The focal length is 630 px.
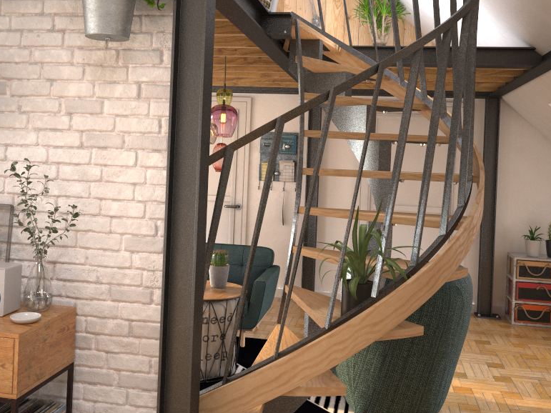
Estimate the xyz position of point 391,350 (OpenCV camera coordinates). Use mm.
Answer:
(699, 860, 3896)

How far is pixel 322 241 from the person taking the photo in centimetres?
731

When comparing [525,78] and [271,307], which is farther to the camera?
[271,307]

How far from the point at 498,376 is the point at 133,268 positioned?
11.4 feet

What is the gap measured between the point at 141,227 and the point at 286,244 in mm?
4786

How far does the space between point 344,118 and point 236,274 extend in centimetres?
232

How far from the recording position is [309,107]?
8.89ft

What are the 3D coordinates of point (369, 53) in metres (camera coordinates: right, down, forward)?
(0.73, -1.18, 4.80)

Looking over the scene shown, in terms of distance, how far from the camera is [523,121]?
684 cm

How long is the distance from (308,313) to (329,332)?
469mm

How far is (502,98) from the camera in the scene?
6752mm

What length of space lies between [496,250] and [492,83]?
6.39 ft

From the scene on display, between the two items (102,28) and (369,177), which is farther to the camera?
(369,177)

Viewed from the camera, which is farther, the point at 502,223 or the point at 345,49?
the point at 502,223

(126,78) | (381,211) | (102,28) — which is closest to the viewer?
(102,28)

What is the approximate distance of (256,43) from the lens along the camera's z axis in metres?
4.02

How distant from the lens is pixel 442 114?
404cm

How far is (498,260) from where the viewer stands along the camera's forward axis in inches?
276

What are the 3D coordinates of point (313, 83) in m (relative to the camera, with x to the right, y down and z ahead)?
(0.26, -0.84, 4.27)

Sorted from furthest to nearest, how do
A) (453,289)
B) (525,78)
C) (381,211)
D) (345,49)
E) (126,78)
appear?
(525,78) → (345,49) → (453,289) → (381,211) → (126,78)

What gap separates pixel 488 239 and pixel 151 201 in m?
5.13

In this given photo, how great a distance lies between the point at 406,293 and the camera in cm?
284

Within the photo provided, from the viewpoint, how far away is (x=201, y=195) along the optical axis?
2539mm
